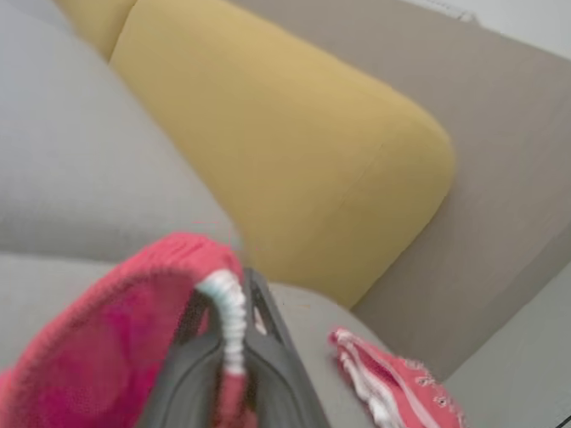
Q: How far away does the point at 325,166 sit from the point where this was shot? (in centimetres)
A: 72.7 centimetres.
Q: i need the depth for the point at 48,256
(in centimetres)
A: Somewhere near 45.6 centimetres.
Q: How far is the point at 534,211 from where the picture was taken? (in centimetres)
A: About 78.9 centimetres from the camera.
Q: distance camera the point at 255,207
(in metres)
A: 0.795 metres.
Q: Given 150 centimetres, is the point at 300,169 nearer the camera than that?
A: Yes.
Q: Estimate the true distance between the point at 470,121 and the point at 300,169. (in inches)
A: Around 15.0 inches.
